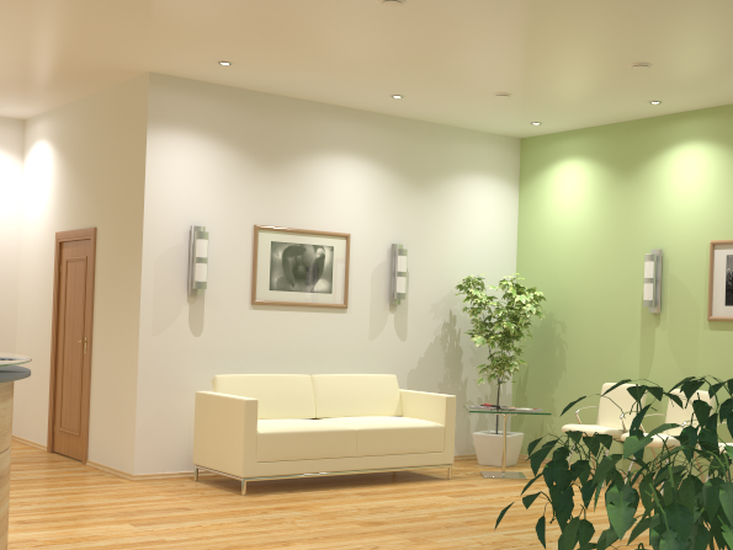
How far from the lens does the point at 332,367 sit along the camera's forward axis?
1010cm

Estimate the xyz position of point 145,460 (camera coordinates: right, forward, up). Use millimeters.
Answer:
(-1804, 9080, -1530)

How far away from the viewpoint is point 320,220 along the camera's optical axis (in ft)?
33.0

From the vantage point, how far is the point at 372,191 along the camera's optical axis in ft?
34.1

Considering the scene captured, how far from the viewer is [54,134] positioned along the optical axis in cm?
1101

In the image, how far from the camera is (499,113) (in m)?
10.2

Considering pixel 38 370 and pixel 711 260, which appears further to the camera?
pixel 38 370

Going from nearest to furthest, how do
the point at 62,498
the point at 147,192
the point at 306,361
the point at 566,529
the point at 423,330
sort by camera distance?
1. the point at 566,529
2. the point at 62,498
3. the point at 147,192
4. the point at 306,361
5. the point at 423,330

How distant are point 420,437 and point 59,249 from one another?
4016mm

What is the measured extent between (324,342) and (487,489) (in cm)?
208

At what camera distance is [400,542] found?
677 cm

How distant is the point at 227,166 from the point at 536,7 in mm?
3637

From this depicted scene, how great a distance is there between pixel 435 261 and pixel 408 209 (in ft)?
1.96

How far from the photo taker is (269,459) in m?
8.52

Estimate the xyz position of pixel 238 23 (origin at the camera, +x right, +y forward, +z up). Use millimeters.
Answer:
(-858, 7530, 1694)

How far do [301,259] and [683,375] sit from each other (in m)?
3.57

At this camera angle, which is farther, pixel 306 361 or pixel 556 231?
pixel 556 231

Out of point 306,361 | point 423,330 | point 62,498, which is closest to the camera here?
point 62,498

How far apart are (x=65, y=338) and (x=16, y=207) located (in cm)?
197

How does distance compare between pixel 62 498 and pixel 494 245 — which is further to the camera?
pixel 494 245

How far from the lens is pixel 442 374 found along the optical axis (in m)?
10.8

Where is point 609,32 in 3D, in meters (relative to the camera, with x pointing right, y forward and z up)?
(1.61, 7.23, 1.61)

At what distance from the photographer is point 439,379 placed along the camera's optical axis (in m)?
10.8
